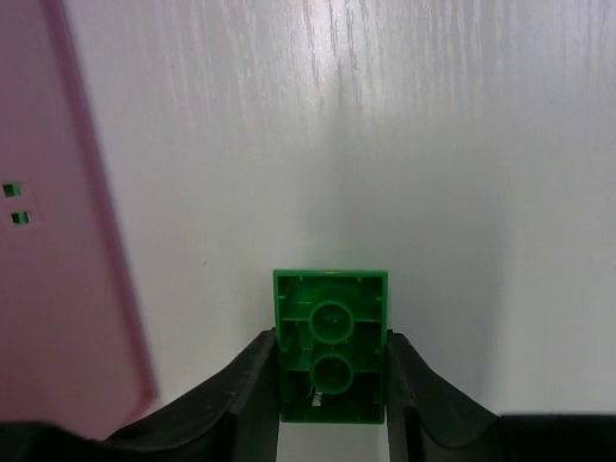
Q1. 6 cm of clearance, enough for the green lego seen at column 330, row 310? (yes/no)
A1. yes

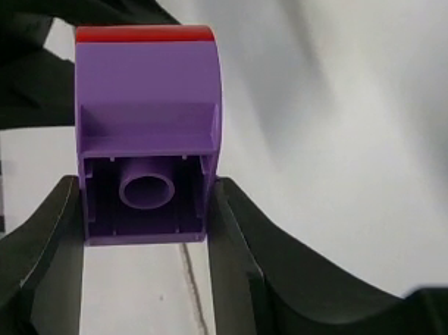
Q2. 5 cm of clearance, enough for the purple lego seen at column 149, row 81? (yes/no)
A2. yes

